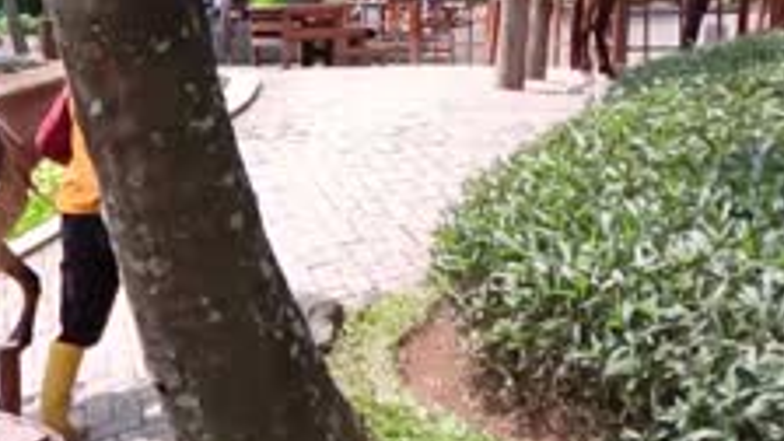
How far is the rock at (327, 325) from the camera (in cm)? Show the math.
Edge pixels: (324, 297), (324, 354)
True size ~ 22.6 cm
Size in the image = 354 - 297 = 57 px
Focal length ~ 1600 px
Depth = focal length * true size / size in the image = 1600 * 22.6 / 57 = 634.4 cm
